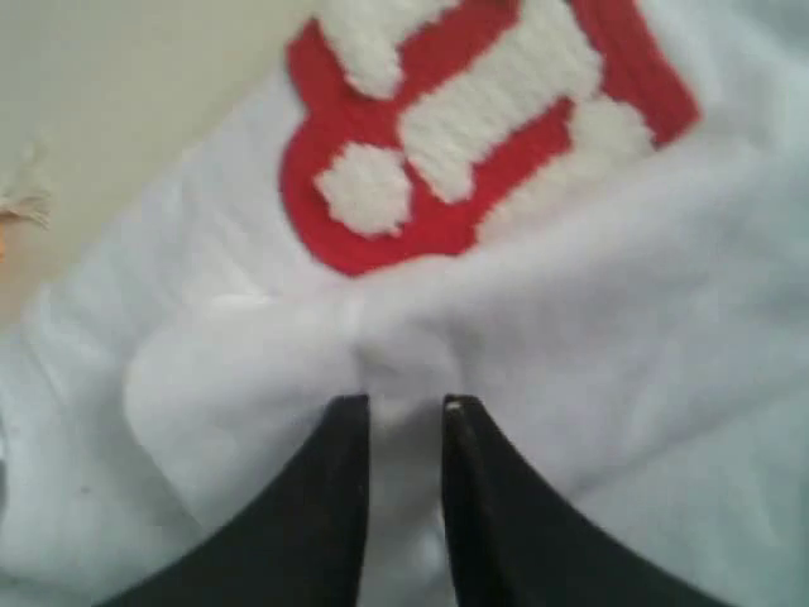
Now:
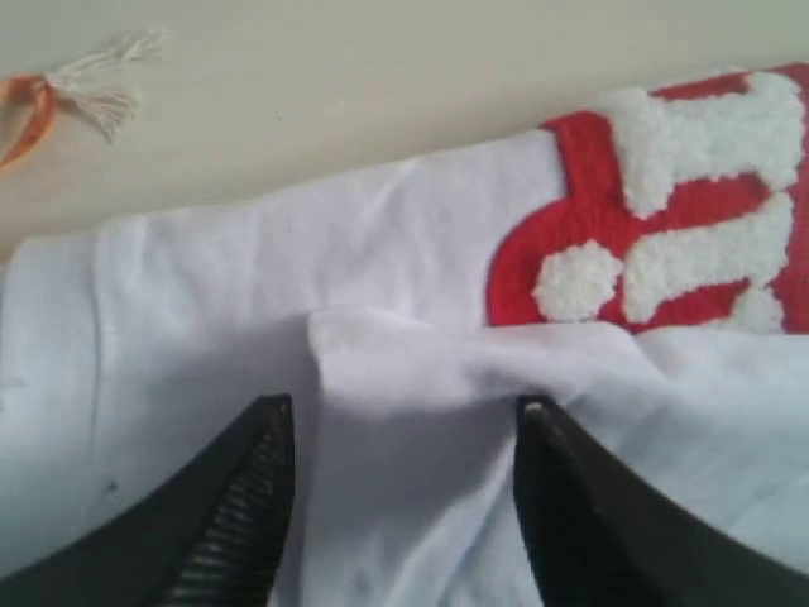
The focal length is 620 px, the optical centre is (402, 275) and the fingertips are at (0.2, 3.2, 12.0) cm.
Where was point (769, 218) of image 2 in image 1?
[534, 24]
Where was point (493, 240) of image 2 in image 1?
[271, 187]
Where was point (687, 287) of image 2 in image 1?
[490, 141]
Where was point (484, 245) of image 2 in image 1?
[266, 195]
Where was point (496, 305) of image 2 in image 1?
[306, 243]
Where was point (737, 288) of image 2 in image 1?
[560, 113]
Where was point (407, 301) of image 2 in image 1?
[237, 272]
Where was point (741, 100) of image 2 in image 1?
out of view
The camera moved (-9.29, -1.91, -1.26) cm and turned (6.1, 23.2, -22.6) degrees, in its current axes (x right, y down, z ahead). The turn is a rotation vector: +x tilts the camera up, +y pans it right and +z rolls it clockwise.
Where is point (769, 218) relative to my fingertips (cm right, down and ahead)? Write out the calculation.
Same point in image 1: (534, 24)
Lens distortion: small
Without the rotation = (534, 24) rotated by (-6.1, -23.2, 22.6) degrees = (355, 121)
Disparity in x = 355 - 769 = -414 px
Pixels from centre = 355 - 402 = -47 px
Depth = (focal length * move right - pixels from centre * move ahead) / disparity = (620 * (-9.29) - (-47) * (-1.26)) / (-414) = (-5759.8 - 59.22) / (-414) = -5819.02 / (-414) = 14.1 cm
Right of the camera = (x - centre x) * depth / focal length = (769 - 402) * 14.1 / 620 = 8.3 cm
Down from the camera = (y - centre y) * depth / focal length = (218 - 275) * 14.1 / 620 = -1.3 cm
From the fingertips = (right, down, depth) - fingertips = (8.3, -1.3, 14.1) - (0.2, 3.2, 12.0) = (8.1, -4.5, 2.1) cm
Between the fingers? no
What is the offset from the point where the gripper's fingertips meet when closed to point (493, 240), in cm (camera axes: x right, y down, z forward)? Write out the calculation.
Same point in image 1: (271, 187)
Lens distortion: small
Without the rotation = (271, 187) rotated by (-6.1, -23.2, 22.6) degrees = (20, 138)
Disparity in x = 20 - 493 = -473 px
Pixels from centre = 20 - 402 = -382 px
Depth = (focal length * move right - pixels from centre * move ahead) / disparity = (620 * (-9.29) - (-382) * (-1.26)) / (-473) = (-5759.8 - 481.32) / (-473) = -6241.12 / (-473) = 13.2 cm
Right of the camera = (x - centre x) * depth / focal length = (493 - 402) * 13.2 / 620 = 1.9 cm
Down from the camera = (y - centre y) * depth / focal length = (240 - 275) * 13.2 / 620 = -0.7 cm
From the fingertips = (right, down, depth) - fingertips = (1.9, -0.7, 13.2) - (0.2, 3.2, 12.0) = (1.7, -3.9, 1.2) cm
Between the fingers? no
